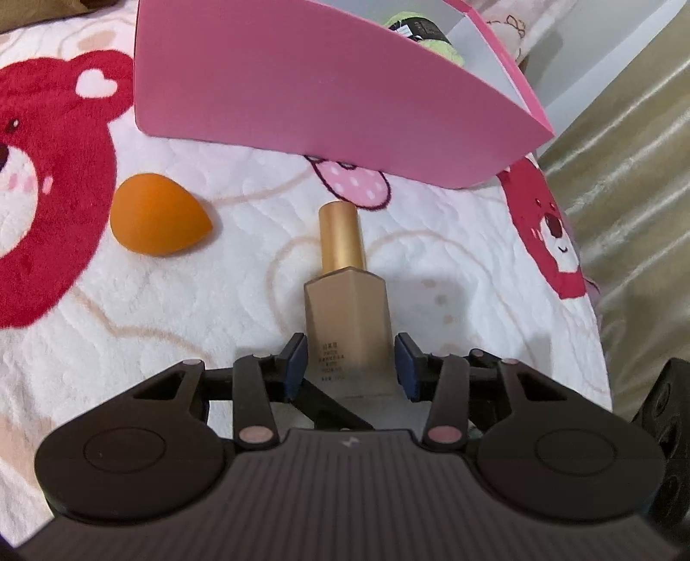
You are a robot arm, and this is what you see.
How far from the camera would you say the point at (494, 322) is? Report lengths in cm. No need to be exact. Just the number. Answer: 24
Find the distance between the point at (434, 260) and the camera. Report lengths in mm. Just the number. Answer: 234
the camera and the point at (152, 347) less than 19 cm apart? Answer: yes
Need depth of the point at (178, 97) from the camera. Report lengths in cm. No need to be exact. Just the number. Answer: 14
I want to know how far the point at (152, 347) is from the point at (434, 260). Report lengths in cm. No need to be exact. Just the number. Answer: 19
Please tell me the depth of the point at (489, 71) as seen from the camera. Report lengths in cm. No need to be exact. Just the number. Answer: 25
